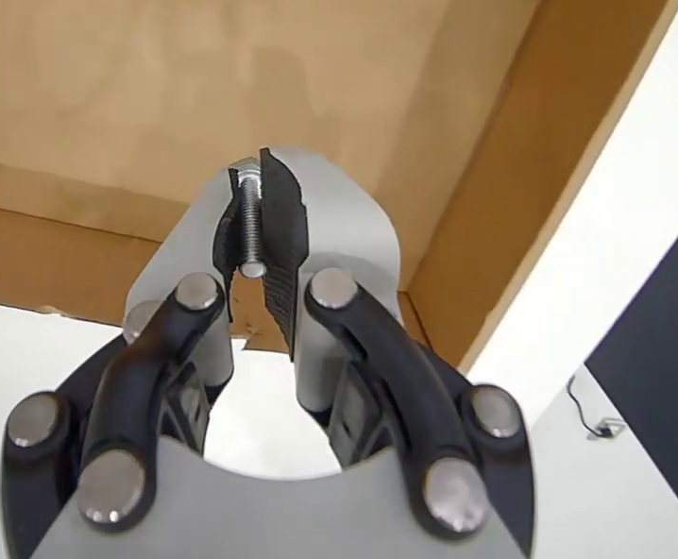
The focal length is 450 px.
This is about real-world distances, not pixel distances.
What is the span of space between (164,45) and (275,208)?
0.12 m

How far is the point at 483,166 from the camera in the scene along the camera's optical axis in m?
0.23

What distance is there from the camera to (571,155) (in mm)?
170

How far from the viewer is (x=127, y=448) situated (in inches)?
2.49

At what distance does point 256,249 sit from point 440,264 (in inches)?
5.86

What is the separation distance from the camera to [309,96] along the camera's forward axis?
0.20 metres

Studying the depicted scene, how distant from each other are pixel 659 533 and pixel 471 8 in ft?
9.30

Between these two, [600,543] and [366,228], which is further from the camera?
[600,543]

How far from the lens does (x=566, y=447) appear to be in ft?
6.06

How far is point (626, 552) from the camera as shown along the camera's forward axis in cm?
239.0

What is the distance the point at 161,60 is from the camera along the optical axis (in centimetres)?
18.5

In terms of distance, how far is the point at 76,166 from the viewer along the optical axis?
0.21 meters

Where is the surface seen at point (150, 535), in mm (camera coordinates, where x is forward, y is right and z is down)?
(58, -23, 31)

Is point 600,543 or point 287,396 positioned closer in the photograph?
point 287,396

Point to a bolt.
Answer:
(247, 228)

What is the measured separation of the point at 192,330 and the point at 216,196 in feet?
0.14

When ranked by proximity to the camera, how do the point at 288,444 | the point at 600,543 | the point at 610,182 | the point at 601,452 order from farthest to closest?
1. the point at 600,543
2. the point at 601,452
3. the point at 288,444
4. the point at 610,182

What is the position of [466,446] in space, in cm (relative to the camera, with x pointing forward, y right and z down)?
(7.1, 1.7, 2.3)
